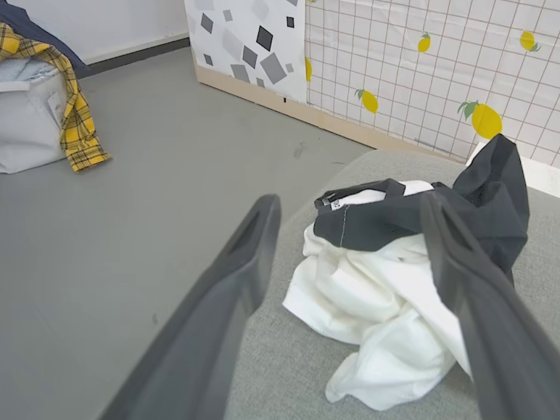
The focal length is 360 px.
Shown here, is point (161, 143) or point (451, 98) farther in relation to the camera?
point (161, 143)

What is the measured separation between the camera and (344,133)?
112.2 cm

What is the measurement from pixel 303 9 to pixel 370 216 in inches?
36.44

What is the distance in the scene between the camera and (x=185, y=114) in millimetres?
1304

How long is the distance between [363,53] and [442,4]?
9.64 inches

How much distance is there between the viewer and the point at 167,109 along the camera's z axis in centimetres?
134.0

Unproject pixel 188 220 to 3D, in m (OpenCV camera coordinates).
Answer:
(-0.219, 0.024, 0.921)

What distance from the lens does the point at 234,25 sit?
1.154 metres

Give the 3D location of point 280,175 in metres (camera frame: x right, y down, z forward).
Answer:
(0.001, -0.102, 1.038)

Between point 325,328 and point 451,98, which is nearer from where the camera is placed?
point 325,328

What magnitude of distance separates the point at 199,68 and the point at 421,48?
88.1 cm

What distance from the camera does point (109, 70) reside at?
1.616m

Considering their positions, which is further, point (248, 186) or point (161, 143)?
point (161, 143)

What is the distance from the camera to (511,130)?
0.774m

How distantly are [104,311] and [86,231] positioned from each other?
0.244 metres

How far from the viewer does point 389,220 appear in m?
0.226

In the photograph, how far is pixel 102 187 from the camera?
1027 millimetres

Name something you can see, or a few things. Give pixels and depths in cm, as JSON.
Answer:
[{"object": "white basket", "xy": [9, 127], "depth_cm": 98.4}]
